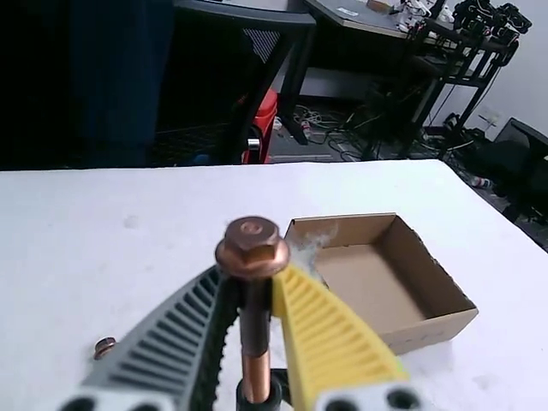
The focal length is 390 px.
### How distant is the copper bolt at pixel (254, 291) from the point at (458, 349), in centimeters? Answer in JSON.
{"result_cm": 36.7}

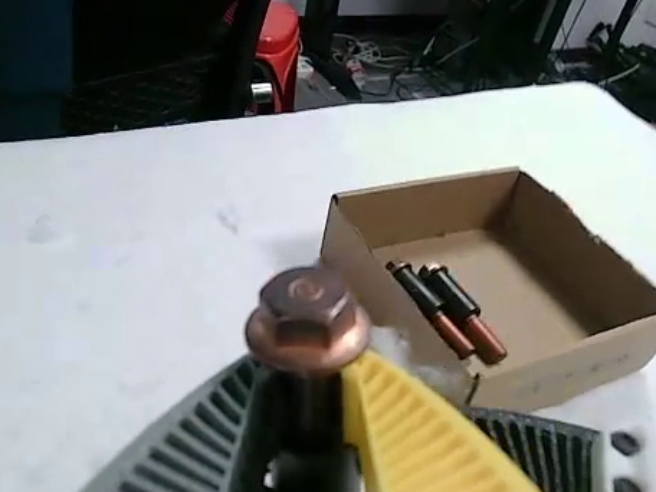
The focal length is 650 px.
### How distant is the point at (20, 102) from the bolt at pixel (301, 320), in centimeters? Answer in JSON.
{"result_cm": 46.9}

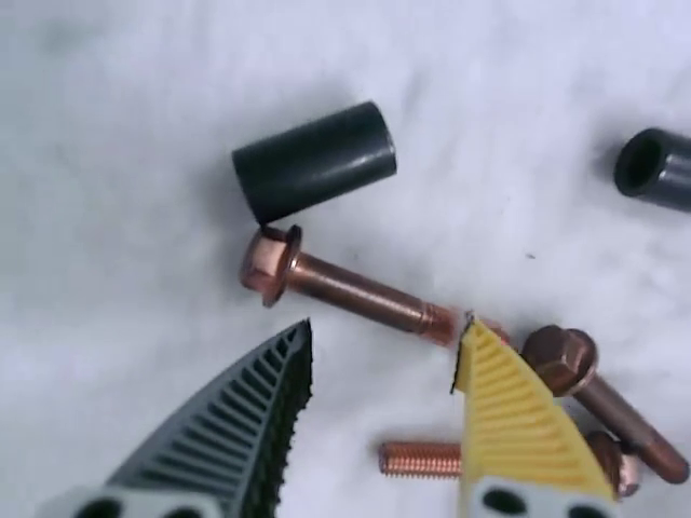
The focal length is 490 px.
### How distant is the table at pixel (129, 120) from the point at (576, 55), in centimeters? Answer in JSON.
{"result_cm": 11.3}

